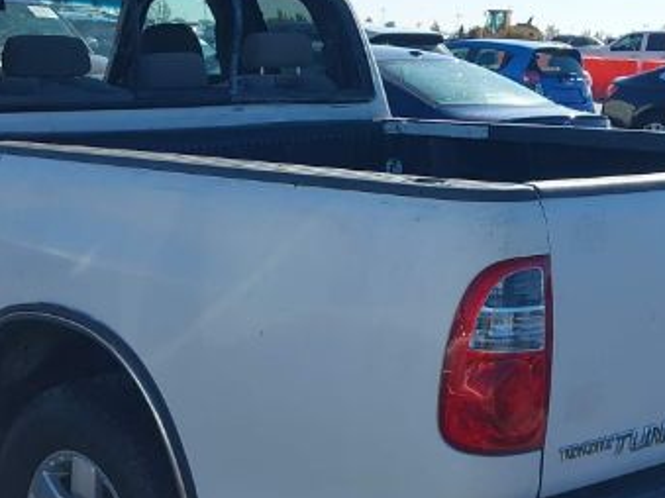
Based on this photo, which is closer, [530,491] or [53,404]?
[530,491]

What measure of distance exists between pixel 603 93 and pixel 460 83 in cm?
1784

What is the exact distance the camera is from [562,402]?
8.24ft

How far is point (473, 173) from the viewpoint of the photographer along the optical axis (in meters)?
4.91

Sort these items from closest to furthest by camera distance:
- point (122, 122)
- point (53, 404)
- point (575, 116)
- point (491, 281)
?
point (491, 281), point (53, 404), point (122, 122), point (575, 116)

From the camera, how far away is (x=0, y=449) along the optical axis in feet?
12.2

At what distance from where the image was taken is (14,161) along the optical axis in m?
3.48

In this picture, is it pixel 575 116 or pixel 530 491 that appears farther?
pixel 575 116

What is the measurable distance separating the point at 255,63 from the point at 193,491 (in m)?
2.26

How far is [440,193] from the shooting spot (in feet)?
8.00

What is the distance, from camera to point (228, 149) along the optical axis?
4546 millimetres

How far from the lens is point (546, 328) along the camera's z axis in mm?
2451

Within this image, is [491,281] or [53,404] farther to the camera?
[53,404]

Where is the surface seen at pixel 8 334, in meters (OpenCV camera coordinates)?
(-0.90, 0.24, 3.61)

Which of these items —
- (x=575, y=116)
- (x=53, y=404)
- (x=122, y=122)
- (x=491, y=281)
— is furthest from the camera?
(x=575, y=116)

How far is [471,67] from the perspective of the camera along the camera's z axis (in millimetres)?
11393

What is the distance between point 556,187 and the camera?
2.48 meters

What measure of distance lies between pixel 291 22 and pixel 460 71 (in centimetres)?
619

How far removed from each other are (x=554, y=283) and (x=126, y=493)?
1243 mm

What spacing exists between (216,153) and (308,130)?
50cm

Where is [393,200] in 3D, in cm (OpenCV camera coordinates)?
(12, -9, 250)

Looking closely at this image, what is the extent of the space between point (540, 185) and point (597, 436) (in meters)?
0.53

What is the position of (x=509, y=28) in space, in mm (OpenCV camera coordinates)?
(5789, -7237, 43163)
